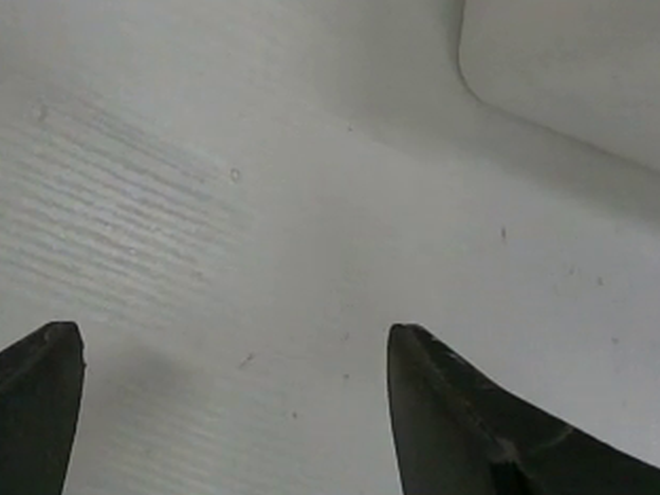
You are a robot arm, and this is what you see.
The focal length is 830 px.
**Question:** What is the depth separation between the point at 34,358 and the point at 601,388, the farther of the two?
A: 0.225 metres
B: 0.147 metres
**Answer:** B: 0.147 metres

**Question:** Calculate the distance from the point at 377,369 to the point at 316,379.
A: 0.166 metres
B: 0.019 metres
C: 0.040 metres
D: 0.081 metres
**Answer:** B: 0.019 metres

**Question:** How far apart are the point at 34,358 and the point at 557,216 in real space, point to point?
A: 0.184 metres
B: 0.516 metres
C: 0.308 metres
**Answer:** A: 0.184 metres

**Question:** how far between the point at 601,388 and the point at 248,489
A: 0.045 metres
B: 0.127 metres
C: 0.075 metres
**Answer:** B: 0.127 metres

**Question:** Depth to the point at 142,100, please.
A: 0.399 metres
B: 0.275 metres
C: 0.131 metres
D: 0.190 metres
**Answer:** D: 0.190 metres

**Question:** From the camera's viewpoint, is the point at 557,216 closer in than the point at 248,489?
A: Yes
B: No
**Answer:** B: No

